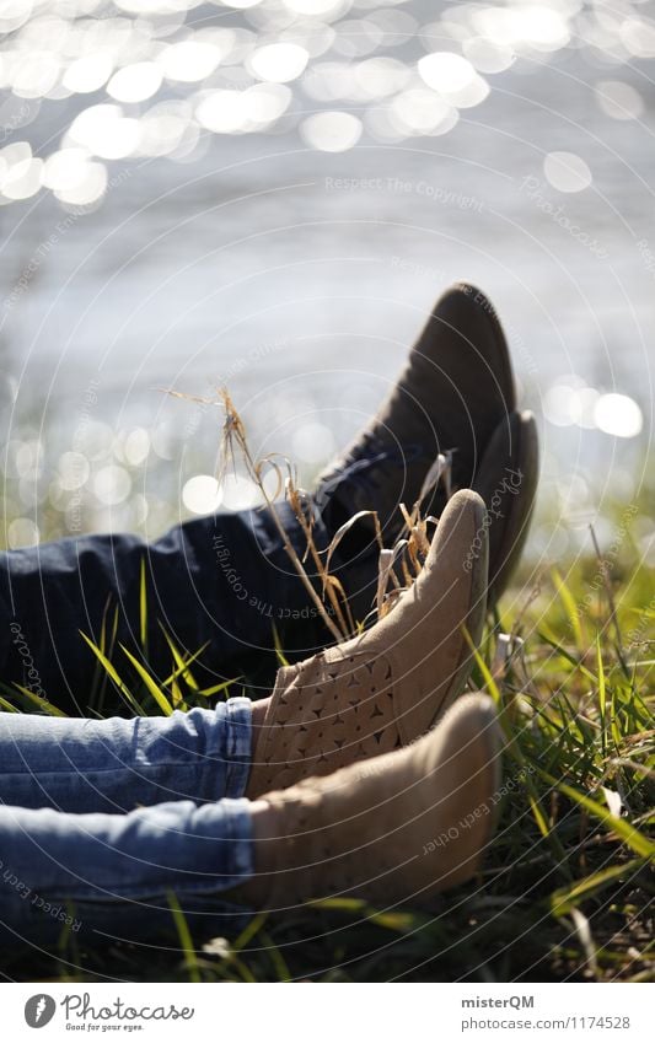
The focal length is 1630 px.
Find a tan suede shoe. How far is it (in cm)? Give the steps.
Pixel: (382, 667)
Opposite edges: (252, 797), (486, 532)
Size in pixels = sqrt((486 - 252)^2 + (797 - 532)^2) = 354 px
Physical size: about 27.5 cm
Depth = focal length * physical size / size in pixels = 1630 * 27.5 / 354 = 126.6 cm
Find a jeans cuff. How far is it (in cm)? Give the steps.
Pixel: (237, 746)
Opposite edges: (235, 797), (240, 695)
Size in pixels = sqrt((240 - 235)^2 + (797 - 695)^2) = 102 px
Physical size: about 7.7 cm
Depth = focal length * physical size / size in pixels = 1630 * 7.7 / 102 = 123.0 cm
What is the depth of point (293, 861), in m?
1.10
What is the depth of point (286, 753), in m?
1.23
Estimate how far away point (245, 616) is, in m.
1.51
